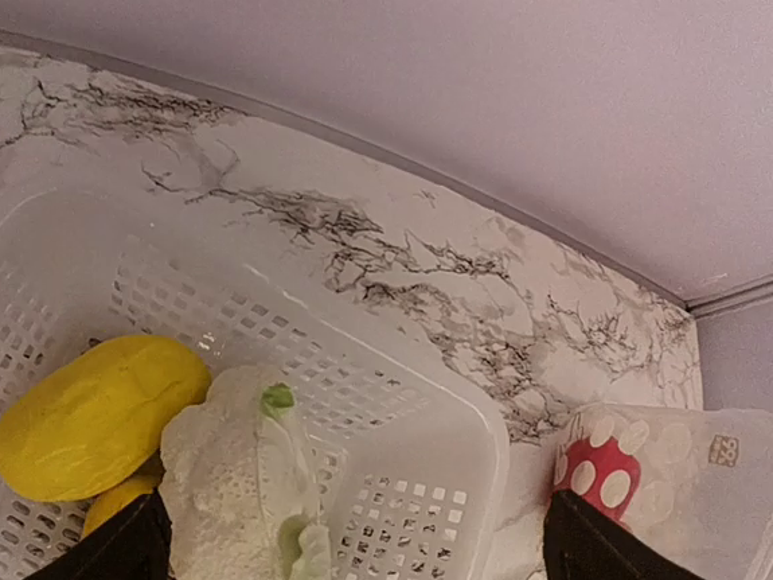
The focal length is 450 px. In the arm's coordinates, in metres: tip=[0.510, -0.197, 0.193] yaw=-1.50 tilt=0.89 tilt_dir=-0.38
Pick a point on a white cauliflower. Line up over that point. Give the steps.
White cauliflower: pixel (239, 493)
Going straight down, the gripper lands at: (258, 490)
Gap right in the image ≈ -0.007 m
Gap up in the image ≈ -0.001 m
Image right, in the arm's axes = (cos(yaw), sin(yaw)) = (cos(-1.50), sin(-1.50)) = (0.071, -0.997)
Image up, in the arm's axes = (-sin(yaw), cos(yaw)) = (0.997, 0.071)
Move = gap right × image right + gap up × image up = -0.007 × (0.071, -0.997) + (-0.001) × (0.997, 0.071) = (-0.001, 0.007) m
Goal = tip + move = (0.510, -0.197) + (-0.001, 0.007) = (0.509, -0.190) m
Length of the move = √((-0.001)² + 0.007²) = 0.007 m
Lined up before the move (within 0.02 m)? 0.007 < 0.02, so yes
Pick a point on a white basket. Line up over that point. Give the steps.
White basket: pixel (71, 261)
Going straight down, the gripper lands at: (258, 490)
Gap right in the image ≈ -0.084 m
Gap up in the image ≈ 0.090 m
Image right, in the arm's axes = (cos(yaw), sin(yaw)) = (cos(-1.50), sin(-1.50)) = (0.071, -0.997)
Image up, in the arm's axes = (-sin(yaw), cos(yaw)) = (0.997, 0.071)
Move = gap right × image right + gap up × image up = -0.084 × (0.071, -0.997) + 0.090 × (0.997, 0.071) = (0.084, 0.090) m
Goal = tip + move = (0.510, -0.197) + (0.084, 0.090) = (0.594, -0.107) m
Length of the move = √(0.084² + 0.090²) = 0.123 m
Lined up before the move (within 0.02 m)? 0.123 ≥ 0.02, so no
